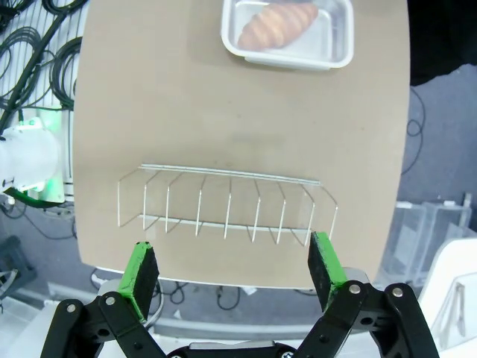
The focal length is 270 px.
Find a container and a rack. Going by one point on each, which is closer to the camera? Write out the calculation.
Container: at (325, 46), depth ≈ 39.4 cm
Rack: at (276, 205), depth ≈ 44.9 cm
Comparison: 39.4 < 44.9
Closer: container
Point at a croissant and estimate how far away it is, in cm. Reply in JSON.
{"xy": [272, 29], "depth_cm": 34.9}
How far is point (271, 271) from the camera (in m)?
0.47
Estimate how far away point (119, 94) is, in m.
0.41
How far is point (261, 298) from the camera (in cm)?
151.9
